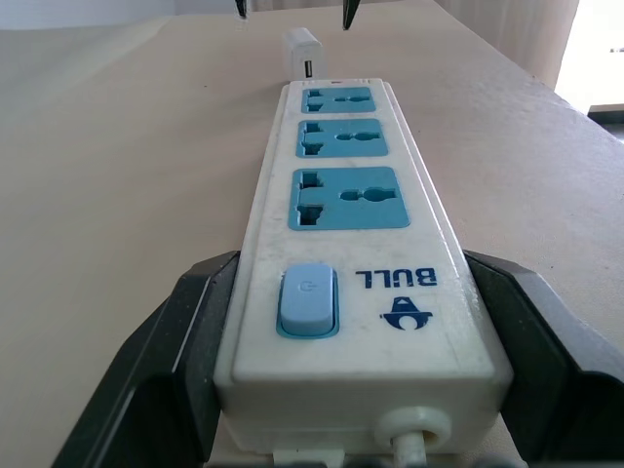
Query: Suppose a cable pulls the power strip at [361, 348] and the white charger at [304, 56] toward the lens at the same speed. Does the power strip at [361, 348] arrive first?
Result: yes
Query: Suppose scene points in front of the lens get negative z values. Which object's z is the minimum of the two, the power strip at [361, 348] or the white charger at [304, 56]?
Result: the white charger
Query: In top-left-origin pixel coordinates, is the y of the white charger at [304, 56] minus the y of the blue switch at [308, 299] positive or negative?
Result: negative
